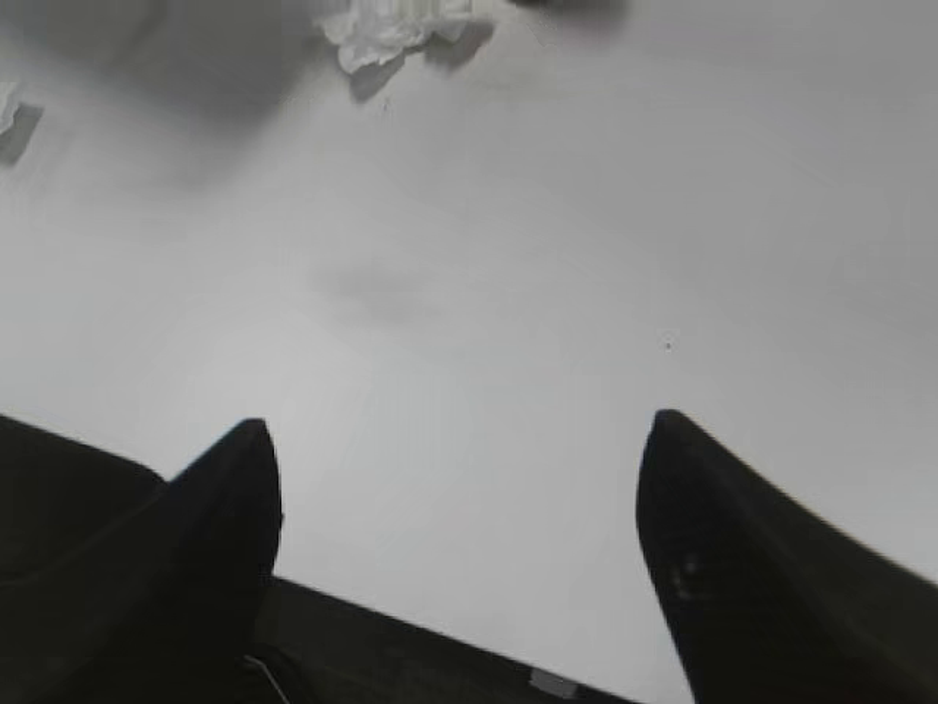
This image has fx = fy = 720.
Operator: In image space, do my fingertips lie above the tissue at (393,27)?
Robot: no
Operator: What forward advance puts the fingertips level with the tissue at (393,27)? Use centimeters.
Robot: 32.7 centimeters
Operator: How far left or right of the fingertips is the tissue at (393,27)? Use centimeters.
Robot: left: 3.3 centimeters
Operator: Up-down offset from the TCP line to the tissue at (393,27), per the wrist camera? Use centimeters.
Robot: up: 5.8 centimeters
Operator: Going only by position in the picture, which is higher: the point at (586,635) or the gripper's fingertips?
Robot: the gripper's fingertips
